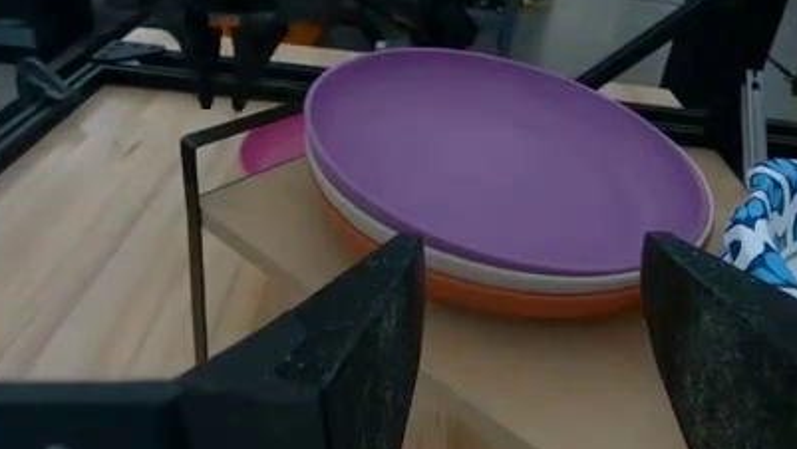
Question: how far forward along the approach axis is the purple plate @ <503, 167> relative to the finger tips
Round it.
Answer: around 9 inches

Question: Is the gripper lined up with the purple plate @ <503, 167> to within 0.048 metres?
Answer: no

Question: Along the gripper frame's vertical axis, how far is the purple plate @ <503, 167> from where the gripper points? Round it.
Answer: down by 3 inches

